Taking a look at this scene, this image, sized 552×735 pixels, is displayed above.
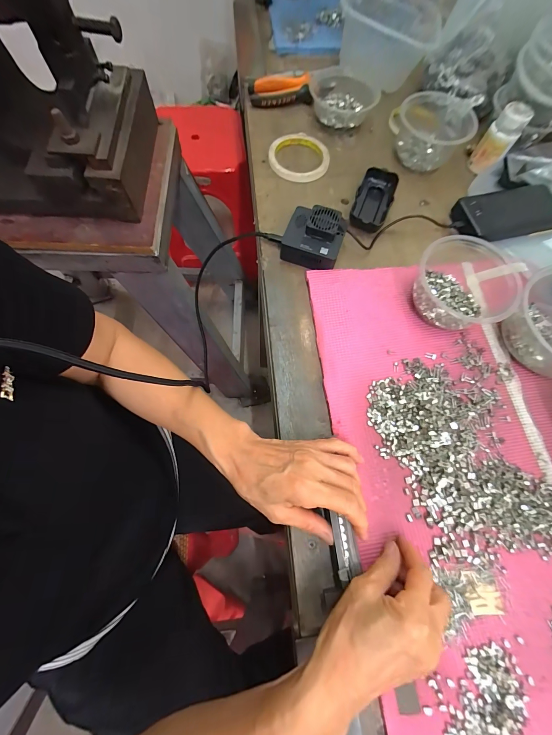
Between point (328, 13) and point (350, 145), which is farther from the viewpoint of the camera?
point (328, 13)

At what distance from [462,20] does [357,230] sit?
391 mm

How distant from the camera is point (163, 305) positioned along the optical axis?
0.600 m

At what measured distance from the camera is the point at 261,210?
44.8cm

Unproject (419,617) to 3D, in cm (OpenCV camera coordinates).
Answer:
(10.7, 18.5, 21.8)

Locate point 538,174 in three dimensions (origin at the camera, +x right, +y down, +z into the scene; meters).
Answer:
(0.399, -0.293, 0.446)

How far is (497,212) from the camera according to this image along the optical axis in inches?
16.90

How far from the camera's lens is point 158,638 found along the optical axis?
1.331 feet

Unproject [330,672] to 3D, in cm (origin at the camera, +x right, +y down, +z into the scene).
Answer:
(3.9, 21.7, 20.9)

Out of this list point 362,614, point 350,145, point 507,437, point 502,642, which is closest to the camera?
point 362,614

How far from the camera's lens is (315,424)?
34.6cm

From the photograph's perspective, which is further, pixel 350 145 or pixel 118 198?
pixel 350 145

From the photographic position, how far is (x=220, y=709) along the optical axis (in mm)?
239

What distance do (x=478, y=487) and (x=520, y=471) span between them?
5.4cm

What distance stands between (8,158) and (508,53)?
31.29 inches

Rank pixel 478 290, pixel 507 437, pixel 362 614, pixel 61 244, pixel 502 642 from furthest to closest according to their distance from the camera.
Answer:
pixel 61 244
pixel 478 290
pixel 507 437
pixel 502 642
pixel 362 614

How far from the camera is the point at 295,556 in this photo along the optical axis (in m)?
0.301

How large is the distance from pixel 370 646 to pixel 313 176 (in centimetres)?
56.2

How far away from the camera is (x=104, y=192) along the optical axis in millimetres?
420

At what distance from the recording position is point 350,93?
52.2 cm

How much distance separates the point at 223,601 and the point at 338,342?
0.856 metres

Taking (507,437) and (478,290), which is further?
(478,290)

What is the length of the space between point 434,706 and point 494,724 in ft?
0.159
